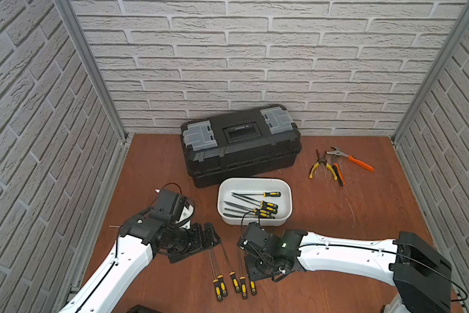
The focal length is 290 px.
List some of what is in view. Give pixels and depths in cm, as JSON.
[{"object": "orange handled pliers", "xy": [335, 152], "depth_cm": 116.8}, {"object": "black plastic toolbox", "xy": [243, 143], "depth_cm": 97.0}, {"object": "yellow handled pliers", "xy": [322, 160], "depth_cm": 114.7}]
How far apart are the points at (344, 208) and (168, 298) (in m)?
0.644
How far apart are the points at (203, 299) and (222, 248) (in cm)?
15.8
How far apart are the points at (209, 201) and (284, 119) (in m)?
0.400
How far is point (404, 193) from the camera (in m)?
1.059
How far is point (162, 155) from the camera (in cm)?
116.6
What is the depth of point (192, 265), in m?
0.890
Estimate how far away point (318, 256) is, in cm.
54.4
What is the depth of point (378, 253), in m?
0.484
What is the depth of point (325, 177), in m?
1.104
